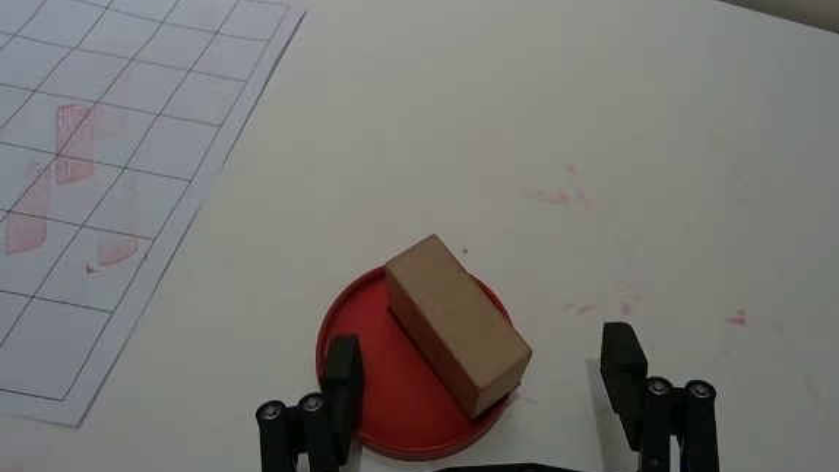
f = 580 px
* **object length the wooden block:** 5.2 cm
